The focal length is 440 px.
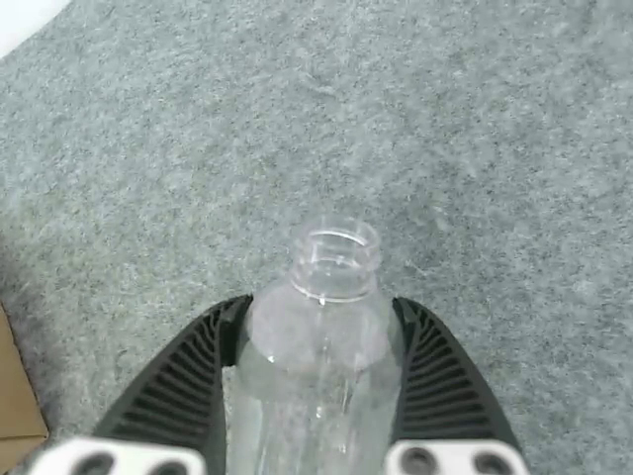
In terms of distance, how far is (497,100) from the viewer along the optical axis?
0.857 ft

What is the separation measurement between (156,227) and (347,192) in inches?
4.85

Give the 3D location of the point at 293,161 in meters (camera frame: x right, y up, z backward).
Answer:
(-0.020, 0.048, -0.277)

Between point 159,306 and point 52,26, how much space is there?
0.281 m

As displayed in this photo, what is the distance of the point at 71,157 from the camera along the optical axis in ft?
1.068

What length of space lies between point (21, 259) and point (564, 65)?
36.2 centimetres

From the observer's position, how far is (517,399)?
0.198 metres

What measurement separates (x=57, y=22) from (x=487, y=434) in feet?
1.460

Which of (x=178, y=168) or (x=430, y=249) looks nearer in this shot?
(x=430, y=249)

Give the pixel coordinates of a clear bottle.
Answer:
(321, 317)

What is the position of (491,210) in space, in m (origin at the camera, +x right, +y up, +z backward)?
(0.087, 0.015, -0.235)

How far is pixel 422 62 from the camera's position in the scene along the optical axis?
0.938 ft

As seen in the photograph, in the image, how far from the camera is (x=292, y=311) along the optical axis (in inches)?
5.22

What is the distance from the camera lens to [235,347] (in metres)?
0.130

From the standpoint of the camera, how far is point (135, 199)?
11.63 inches

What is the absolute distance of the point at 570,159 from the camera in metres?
0.237

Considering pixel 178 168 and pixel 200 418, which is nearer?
pixel 200 418
